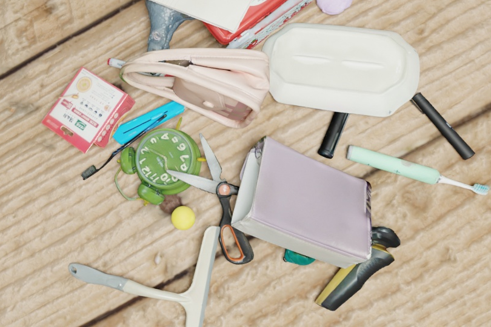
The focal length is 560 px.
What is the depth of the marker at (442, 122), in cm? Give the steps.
Edge pixels: (414, 95), (470, 157)
Actual size across the view ≈ 13.9 cm
Size in pixels = sqrt((470 - 414)^2 + (157 - 95)^2) = 84 px
Depth = focal length * actual size / size in pixels = 560 * 13.9 / 84 = 92.7 cm
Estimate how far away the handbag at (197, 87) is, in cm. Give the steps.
Edge pixels: (121, 78), (269, 85)
Actual size across the view ≈ 23.8 cm
Size in pixels = sqrt((269 - 121)^2 + (85 - 78)^2) = 148 px
Depth = focal length * actual size / size in pixels = 560 * 23.8 / 148 = 90.1 cm
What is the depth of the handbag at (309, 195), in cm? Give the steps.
Edge pixels: (240, 179), (371, 228)
Actual size across the view ≈ 21.7 cm
Size in pixels = sqrt((371 - 240)^2 + (228 - 179)^2) = 140 px
Depth = focal length * actual size / size in pixels = 560 * 21.7 / 140 = 86.8 cm
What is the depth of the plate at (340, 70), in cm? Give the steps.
Edge pixels: (262, 50), (419, 68)
Actual size across the view ≈ 26.9 cm
Size in pixels = sqrt((419 - 262)^2 + (68 - 50)^2) = 158 px
Depth = focal length * actual size / size in pixels = 560 * 26.9 / 158 = 95.3 cm
